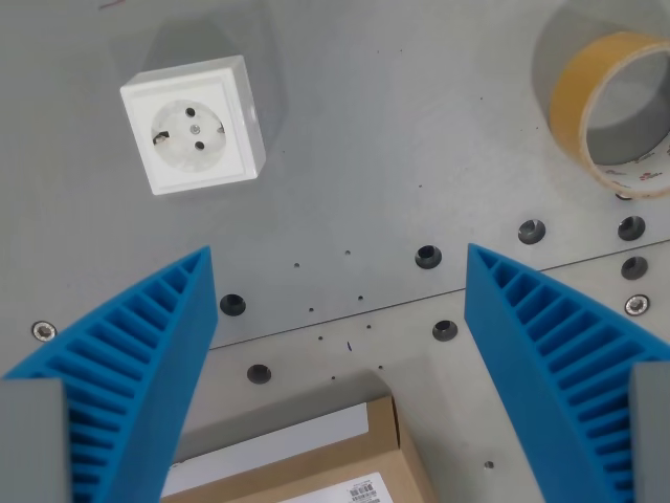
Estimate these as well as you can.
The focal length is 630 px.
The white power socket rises 4.9 cm from the tabletop.
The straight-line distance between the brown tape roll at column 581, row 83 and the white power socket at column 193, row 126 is 21.8 cm.
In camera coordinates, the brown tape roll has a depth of 35.4 cm.
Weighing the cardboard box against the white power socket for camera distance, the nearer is the white power socket.
